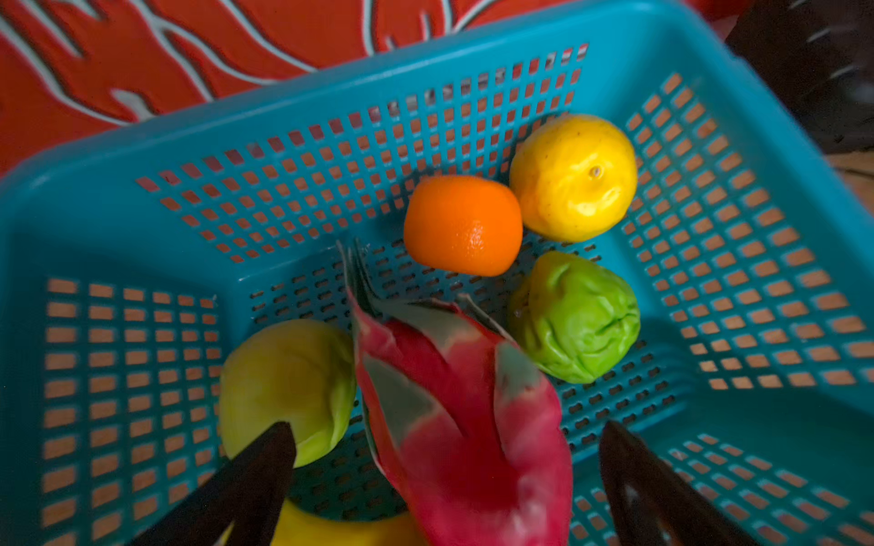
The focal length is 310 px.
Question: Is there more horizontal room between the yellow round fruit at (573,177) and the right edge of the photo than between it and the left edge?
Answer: no

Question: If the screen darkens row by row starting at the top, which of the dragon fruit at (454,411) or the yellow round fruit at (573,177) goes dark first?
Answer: the yellow round fruit

